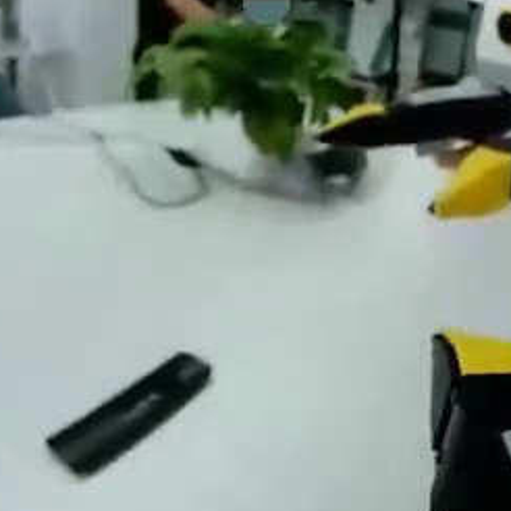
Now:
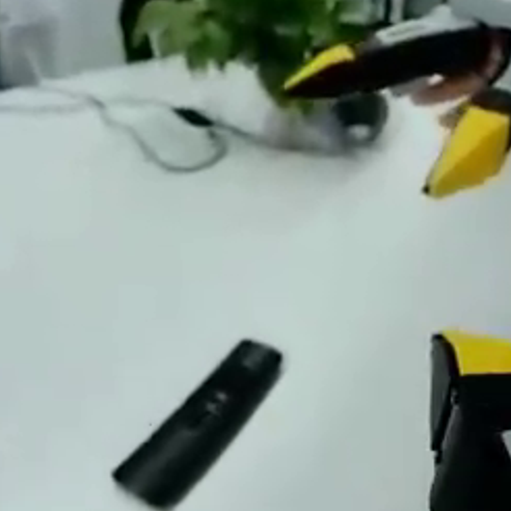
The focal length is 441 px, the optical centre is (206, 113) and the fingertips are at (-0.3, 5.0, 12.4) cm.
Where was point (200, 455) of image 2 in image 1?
[126, 438]
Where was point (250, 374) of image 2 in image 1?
[180, 382]
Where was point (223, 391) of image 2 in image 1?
[155, 392]
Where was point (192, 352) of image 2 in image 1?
[137, 357]
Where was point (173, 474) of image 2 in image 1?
[102, 450]
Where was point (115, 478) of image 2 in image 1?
[49, 445]
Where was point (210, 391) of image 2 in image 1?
[143, 391]
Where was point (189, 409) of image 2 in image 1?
[121, 401]
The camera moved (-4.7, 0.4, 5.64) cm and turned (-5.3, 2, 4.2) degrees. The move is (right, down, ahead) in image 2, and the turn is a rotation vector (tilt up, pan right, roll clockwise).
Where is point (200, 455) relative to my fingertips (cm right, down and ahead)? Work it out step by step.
In image 1: (126, 438)
Lens distortion: significant, but it mostly cancels in the depth
Without the rotation = (126, 438) rotated by (5.3, -2, -4.2) degrees = (137, 386)
Disparity in y = 386 - 455 = -69 px
Pixels from centre = 386 - 113 = 273 px
Depth = (focal length × move down - pixels from centre × move ahead) / disparity = (441 × 0.4 - 273 × 5.64) / (-69) = (176.4 - 1539.72) / (-69) = -1363.32 / (-69) = 19.8 cm
Right of the camera ≈ -0.4 cm
Down from the camera ≈ 19.7 cm
From the fingertips = (right, down, depth) - fingertips = (-0.4, 19.7, 19.8) - (-0.3, 5.0, 12.4) = (-0.1, 14.7, 7.4) cm
Between the fingers? no
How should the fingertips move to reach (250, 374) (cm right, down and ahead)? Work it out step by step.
In image 1: (180, 382)
Lens distortion: too large to triangulate
Estimated depth ≈ 26.9 cm
Right of the camera ≈ 3.1 cm
Down from the camera ≈ 18.3 cm
From the fingertips = (right, down, depth) - fingertips = (3.1, 18.3, 26.9) - (-0.3, 5.0, 12.4) = (3.4, 13.3, 14.5) cm
Between the fingers? no
